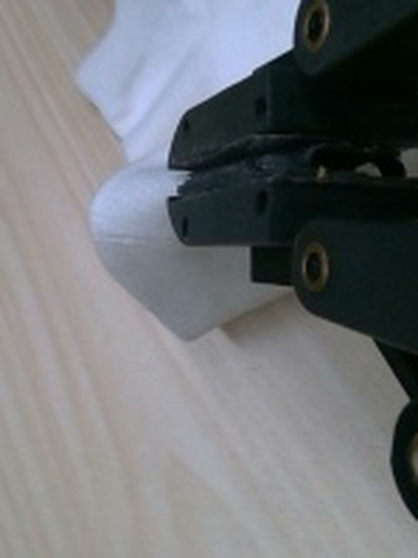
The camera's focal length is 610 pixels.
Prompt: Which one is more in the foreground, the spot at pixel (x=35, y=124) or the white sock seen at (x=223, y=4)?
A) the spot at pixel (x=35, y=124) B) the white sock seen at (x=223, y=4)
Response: B) the white sock seen at (x=223, y=4)

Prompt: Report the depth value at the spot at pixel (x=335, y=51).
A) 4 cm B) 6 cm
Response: B) 6 cm

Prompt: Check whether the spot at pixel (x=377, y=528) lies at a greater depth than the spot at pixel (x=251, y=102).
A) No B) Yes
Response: B) Yes

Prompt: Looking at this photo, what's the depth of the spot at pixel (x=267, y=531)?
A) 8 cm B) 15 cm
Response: B) 15 cm

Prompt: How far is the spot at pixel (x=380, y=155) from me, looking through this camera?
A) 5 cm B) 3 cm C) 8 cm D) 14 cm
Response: C) 8 cm

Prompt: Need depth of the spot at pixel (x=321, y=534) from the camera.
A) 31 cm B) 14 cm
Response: B) 14 cm

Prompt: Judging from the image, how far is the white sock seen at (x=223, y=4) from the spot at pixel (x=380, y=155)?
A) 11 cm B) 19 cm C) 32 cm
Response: A) 11 cm

